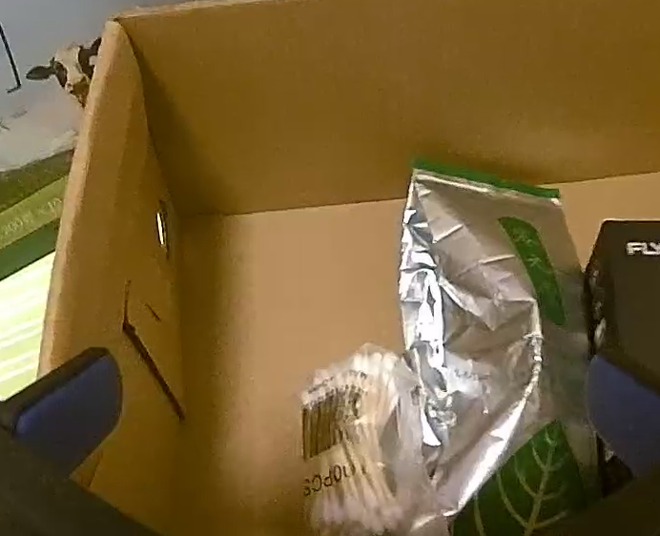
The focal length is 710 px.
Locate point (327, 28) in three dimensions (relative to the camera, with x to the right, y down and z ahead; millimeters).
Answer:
(-1, -90, 258)

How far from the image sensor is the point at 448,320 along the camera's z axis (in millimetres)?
284

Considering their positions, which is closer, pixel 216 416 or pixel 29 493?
pixel 29 493

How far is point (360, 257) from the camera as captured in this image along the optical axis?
0.334 metres

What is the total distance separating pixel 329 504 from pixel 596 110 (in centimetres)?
20.8

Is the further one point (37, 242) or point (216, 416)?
point (37, 242)

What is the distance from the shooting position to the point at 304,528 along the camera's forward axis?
266 mm

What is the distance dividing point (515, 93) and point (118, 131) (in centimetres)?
16.7

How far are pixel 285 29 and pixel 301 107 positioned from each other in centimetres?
4.2

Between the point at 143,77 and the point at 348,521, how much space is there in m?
0.184

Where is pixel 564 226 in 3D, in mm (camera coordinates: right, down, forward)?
(110, -18, 323)

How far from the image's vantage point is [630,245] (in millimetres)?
277

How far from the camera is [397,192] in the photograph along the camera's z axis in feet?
1.132

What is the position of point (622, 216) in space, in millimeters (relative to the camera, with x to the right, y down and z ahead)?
(148, -24, 338)

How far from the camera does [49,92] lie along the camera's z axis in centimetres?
27.6

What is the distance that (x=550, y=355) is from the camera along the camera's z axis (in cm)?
25.4

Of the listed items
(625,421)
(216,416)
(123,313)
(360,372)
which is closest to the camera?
(625,421)

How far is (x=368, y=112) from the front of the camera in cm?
29.8

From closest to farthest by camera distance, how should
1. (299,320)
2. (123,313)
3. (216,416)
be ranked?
(123,313)
(216,416)
(299,320)

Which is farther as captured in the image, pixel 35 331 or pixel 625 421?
pixel 35 331

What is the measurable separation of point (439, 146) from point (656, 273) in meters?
0.114

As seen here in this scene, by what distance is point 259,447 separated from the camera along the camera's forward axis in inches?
11.30

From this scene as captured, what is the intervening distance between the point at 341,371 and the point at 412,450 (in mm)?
41
